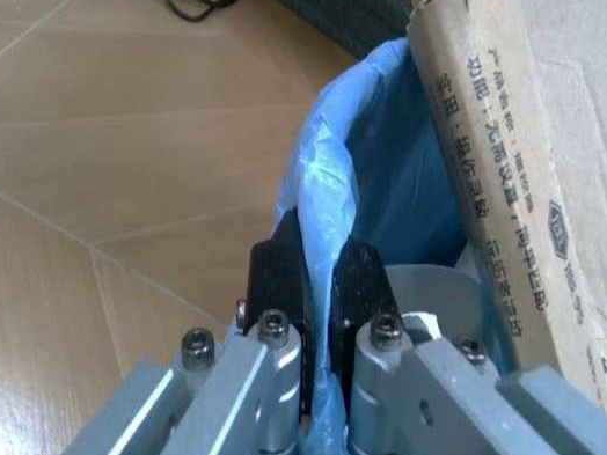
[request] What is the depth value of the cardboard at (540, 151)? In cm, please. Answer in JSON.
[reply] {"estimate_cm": 10.4}
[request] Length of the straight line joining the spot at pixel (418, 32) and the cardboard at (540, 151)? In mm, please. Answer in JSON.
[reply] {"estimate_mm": 41}
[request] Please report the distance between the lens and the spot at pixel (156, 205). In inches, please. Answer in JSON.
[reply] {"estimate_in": 16.8}
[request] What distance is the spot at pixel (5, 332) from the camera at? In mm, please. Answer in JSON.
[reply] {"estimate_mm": 300}
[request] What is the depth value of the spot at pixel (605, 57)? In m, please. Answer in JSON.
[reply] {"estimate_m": 0.126}
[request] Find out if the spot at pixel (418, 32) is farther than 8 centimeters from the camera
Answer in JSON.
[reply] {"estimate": true}
